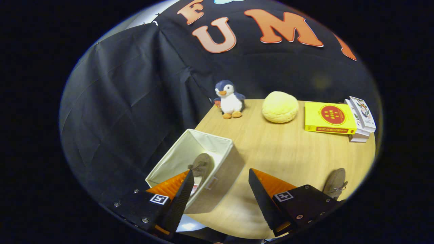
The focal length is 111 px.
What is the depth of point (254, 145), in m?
0.43
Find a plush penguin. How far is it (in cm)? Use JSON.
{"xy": [229, 98], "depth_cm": 56.1}
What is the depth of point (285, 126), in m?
0.44
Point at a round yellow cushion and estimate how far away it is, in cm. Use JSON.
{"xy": [279, 106], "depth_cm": 40.0}
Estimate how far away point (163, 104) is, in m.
0.80
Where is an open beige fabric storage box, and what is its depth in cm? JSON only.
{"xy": [224, 163], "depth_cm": 25.4}
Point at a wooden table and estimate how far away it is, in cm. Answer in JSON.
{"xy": [288, 152], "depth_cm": 34.6}
